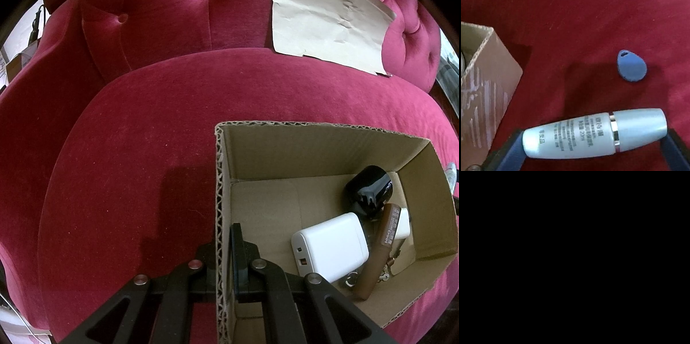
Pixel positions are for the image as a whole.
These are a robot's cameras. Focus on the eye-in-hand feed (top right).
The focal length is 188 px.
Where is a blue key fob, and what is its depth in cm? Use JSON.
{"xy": [632, 69], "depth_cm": 17.1}
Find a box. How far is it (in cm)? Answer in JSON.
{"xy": [477, 100], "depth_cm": 11.8}
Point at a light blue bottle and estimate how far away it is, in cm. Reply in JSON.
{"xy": [596, 138], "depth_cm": 9.9}
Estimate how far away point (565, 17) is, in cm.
20.4
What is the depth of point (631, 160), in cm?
14.3
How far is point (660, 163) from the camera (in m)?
0.14
